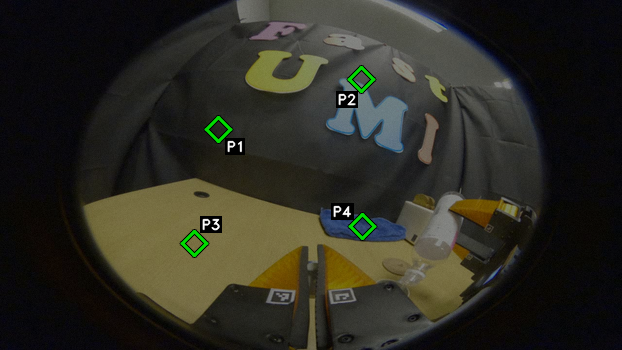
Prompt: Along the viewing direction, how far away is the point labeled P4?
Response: 54 cm.

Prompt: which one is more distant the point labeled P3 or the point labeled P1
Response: The point labeled P1.

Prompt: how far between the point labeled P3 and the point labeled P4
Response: 53 cm.

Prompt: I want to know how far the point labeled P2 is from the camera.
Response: 60 cm.

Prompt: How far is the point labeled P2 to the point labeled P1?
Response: 75 cm.

